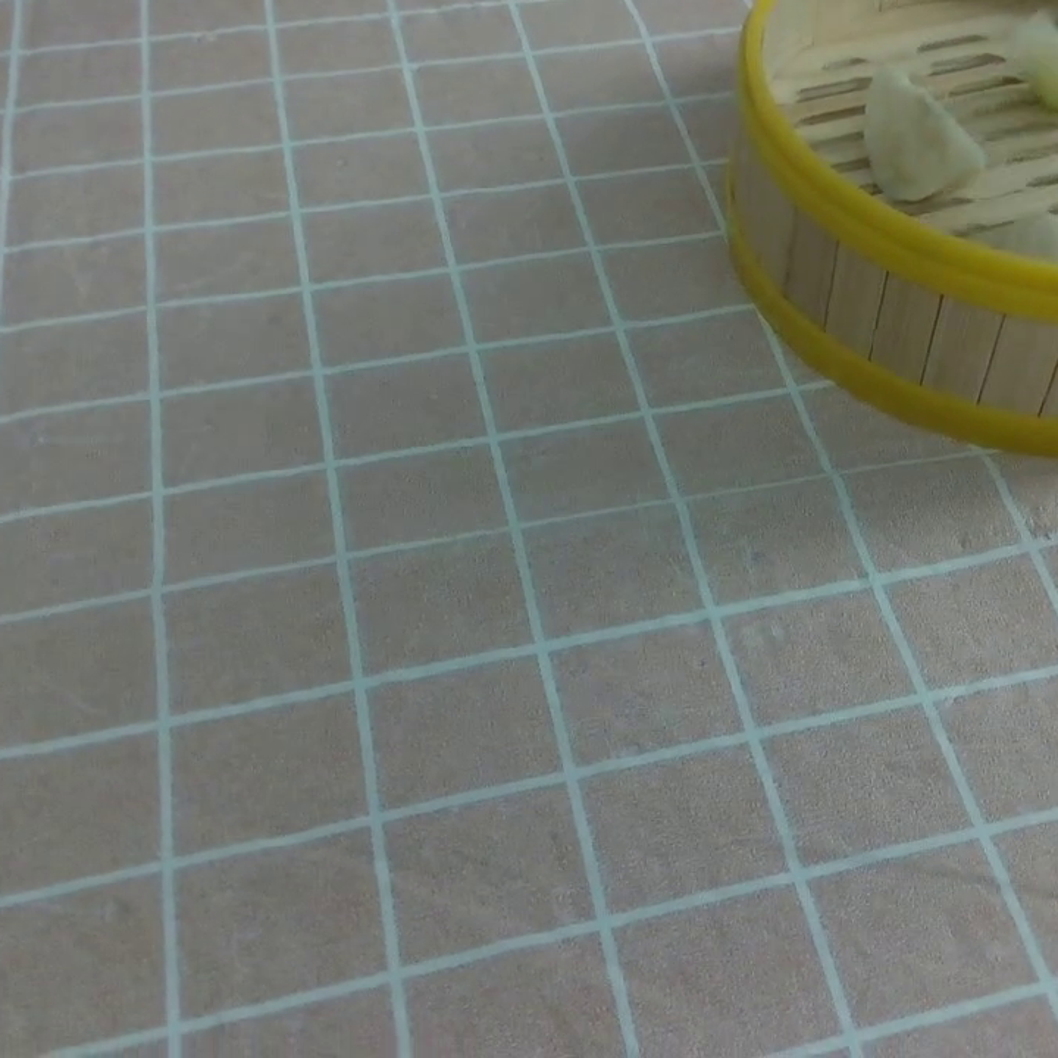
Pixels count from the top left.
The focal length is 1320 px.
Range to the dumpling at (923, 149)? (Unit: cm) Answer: 42.4 centimetres
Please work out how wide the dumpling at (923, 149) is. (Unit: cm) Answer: 3.0 centimetres
